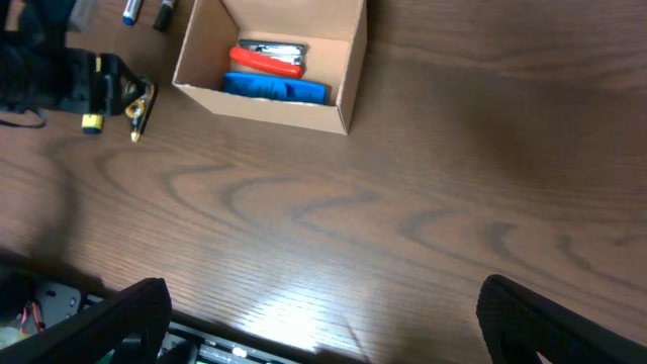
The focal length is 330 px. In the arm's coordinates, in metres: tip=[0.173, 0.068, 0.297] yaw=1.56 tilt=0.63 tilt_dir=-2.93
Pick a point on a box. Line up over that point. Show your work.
Box: pixel (319, 24)
Where the gripper would land: (362, 255)
Gap right in the image ≈ -0.048 m
Gap up in the image ≈ 0.289 m
Image right, in the arm's axes = (cos(yaw), sin(yaw)) = (cos(1.56), sin(1.56)) = (0.011, 1.000)
Image up, in the arm's axes = (-sin(yaw), cos(yaw)) = (-1.000, 0.011)
Move = gap right · image right + gap up · image up = -0.048 · (0.011, 1.000) + 0.289 · (-1.000, 0.011) = (-0.290, -0.045) m
New position = tip + move = (0.173, 0.068) + (-0.290, -0.045) = (-0.117, 0.023) m
Distance to move = √((-0.290)² + (-0.045)²) = 0.293 m
Lined up already (within 0.02 m)? 0.293 ≥ 0.02, so no
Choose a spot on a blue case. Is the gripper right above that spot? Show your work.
Blue case: pixel (250, 85)
Where the gripper would land: (362, 255)
Gap right in the image ≈ -0.139 m
Gap up in the image ≈ 0.215 m
Image right, in the arm's axes = (cos(yaw), sin(yaw)) = (cos(1.56), sin(1.56)) = (0.011, 1.000)
Image up, in the arm's axes = (-sin(yaw), cos(yaw)) = (-1.000, 0.011)
Move = gap right · image right + gap up · image up = -0.139 · (0.011, 1.000) + 0.215 · (-1.000, 0.011) = (-0.217, -0.137) m
New position = tip + move = (0.173, 0.068) + (-0.217, -0.137) = (-0.044, -0.069) m
Distance to move = √((-0.217)² + (-0.137)²) = 0.257 m
Lined up (within 0.02 m)? 0.257 ≥ 0.02, so no
